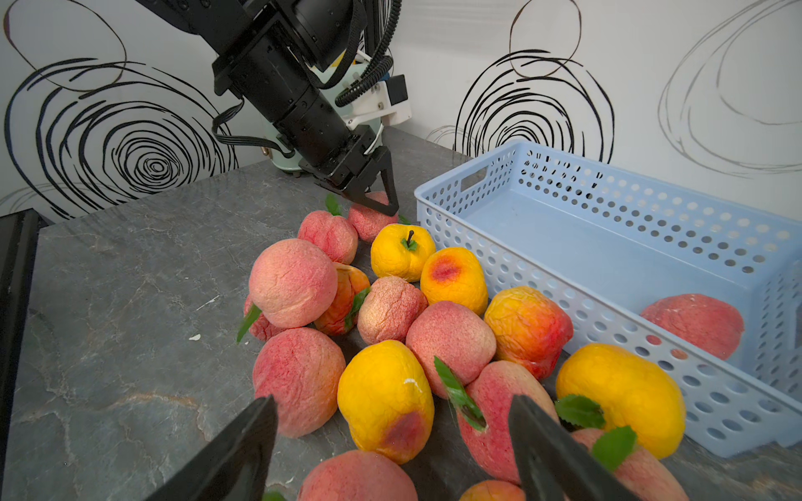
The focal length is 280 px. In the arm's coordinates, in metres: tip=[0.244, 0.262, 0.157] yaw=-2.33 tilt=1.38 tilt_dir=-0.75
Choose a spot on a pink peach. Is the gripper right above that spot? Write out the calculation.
Pink peach: pixel (299, 366)
Spot straight below the gripper: below the image
Offset right in the image: about -0.066 m
Offset up in the image: about 0.061 m
Image right, in the arm's axes = (cos(yaw), sin(yaw)) = (cos(-2.33), sin(-2.33)) = (-0.688, -0.725)
Image up, in the arm's axes = (-sin(yaw), cos(yaw)) = (0.725, -0.688)
Move = offset right * image right + offset up * image up = -0.066 * (-0.688, -0.725) + 0.061 * (0.725, -0.688) = (0.090, 0.006) m
New position = tip + move = (0.244, 0.262) + (0.090, 0.006) = (0.334, 0.268) m
Length of the move = sqrt(0.090^2 + 0.006^2) = 0.090 m
Lined up (within 0.02 m)? 0.090 >= 0.02, so no
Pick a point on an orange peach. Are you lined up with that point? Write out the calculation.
Orange peach: pixel (449, 335)
Spot straight below the gripper: below the image
Offset right in the image: about 0.038 m
Offset up in the image: about 0.085 m
Image right, in the arm's axes = (cos(yaw), sin(yaw)) = (cos(-2.33), sin(-2.33)) = (-0.688, -0.725)
Image up, in the arm's axes = (-sin(yaw), cos(yaw)) = (0.725, -0.688)
Move = offset right * image right + offset up * image up = 0.038 * (-0.688, -0.725) + 0.085 * (0.725, -0.688) = (0.035, -0.086) m
New position = tip + move = (0.244, 0.262) + (0.035, -0.086) = (0.279, 0.176) m
Length of the move = sqrt(0.035^2 + (-0.086)^2) = 0.093 m
Lined up (within 0.02 m)? 0.093 >= 0.02, so no
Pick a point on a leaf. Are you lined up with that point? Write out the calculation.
Leaf: pixel (577, 409)
Spot straight below the gripper: below the image
Offset right in the image: about 0.122 m
Offset up in the image: about 0.046 m
Image right, in the arm's axes = (cos(yaw), sin(yaw)) = (cos(-2.33), sin(-2.33)) = (-0.688, -0.725)
Image up, in the arm's axes = (-sin(yaw), cos(yaw)) = (0.725, -0.688)
Move = offset right * image right + offset up * image up = 0.122 * (-0.688, -0.725) + 0.046 * (0.725, -0.688) = (-0.051, -0.120) m
New position = tip + move = (0.244, 0.262) + (-0.051, -0.120) = (0.193, 0.142) m
Length of the move = sqrt((-0.051)^2 + (-0.120)^2) = 0.130 m
Lined up (within 0.02 m)? 0.130 >= 0.02, so no
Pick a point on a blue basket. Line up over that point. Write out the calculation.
Blue basket: pixel (577, 228)
Spot straight below the gripper: below the image
Offset right in the image: about 0.265 m
Offset up in the image: about 0.301 m
Image right, in the arm's axes = (cos(yaw), sin(yaw)) = (cos(-2.33), sin(-2.33)) = (-0.688, -0.725)
Image up, in the arm's axes = (-sin(yaw), cos(yaw)) = (0.725, -0.688)
Move = offset right * image right + offset up * image up = 0.265 * (-0.688, -0.725) + 0.301 * (0.725, -0.688) = (0.036, -0.399) m
New position = tip + move = (0.244, 0.262) + (0.036, -0.399) = (0.280, -0.137) m
Length of the move = sqrt(0.036^2 + (-0.399)^2) = 0.401 m
Lined up to begin with (within 0.02 m)? 0.401 >= 0.02, so no
